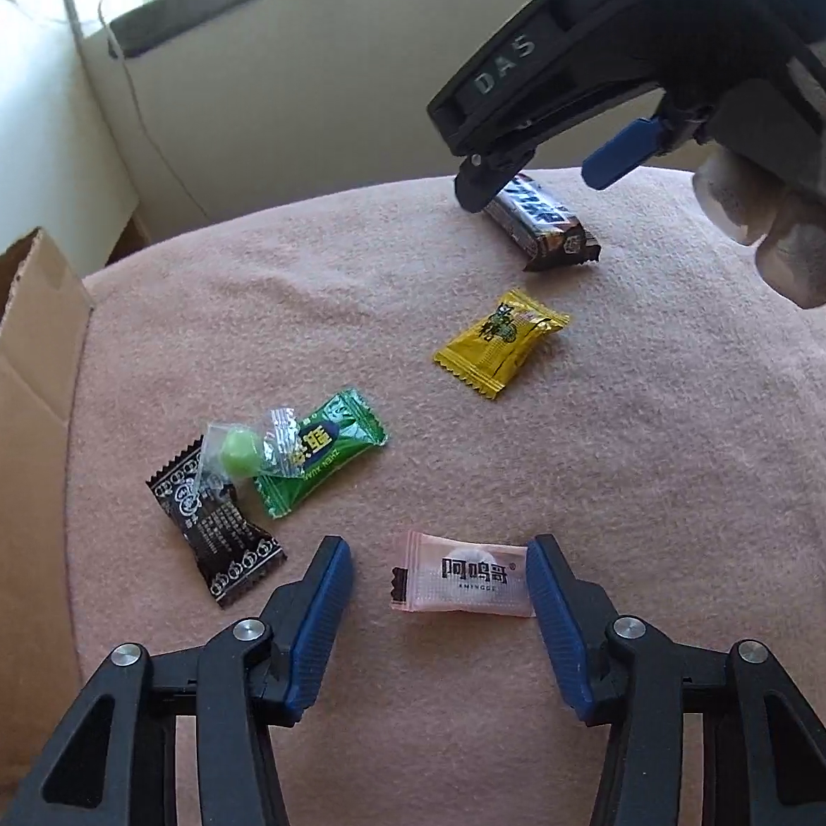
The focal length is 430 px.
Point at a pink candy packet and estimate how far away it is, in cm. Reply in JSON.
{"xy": [464, 581], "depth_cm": 11.6}
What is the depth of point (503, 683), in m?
0.10
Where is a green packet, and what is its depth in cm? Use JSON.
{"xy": [324, 451], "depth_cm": 13.5}
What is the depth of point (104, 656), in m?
0.10
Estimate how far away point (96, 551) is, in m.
0.12
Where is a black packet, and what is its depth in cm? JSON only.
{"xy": [214, 525], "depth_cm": 12.0}
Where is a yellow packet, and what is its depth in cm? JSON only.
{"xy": [502, 341], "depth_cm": 15.2}
